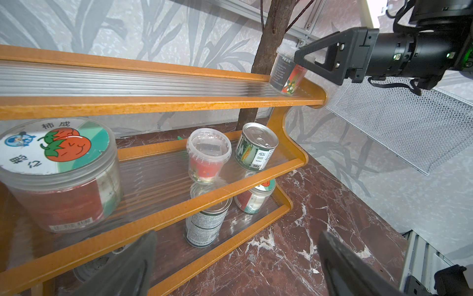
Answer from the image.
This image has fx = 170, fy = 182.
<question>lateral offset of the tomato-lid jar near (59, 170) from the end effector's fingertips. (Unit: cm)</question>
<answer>14.6 cm left</answer>
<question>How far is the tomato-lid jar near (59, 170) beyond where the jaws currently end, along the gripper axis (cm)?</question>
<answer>About 5.2 cm</answer>
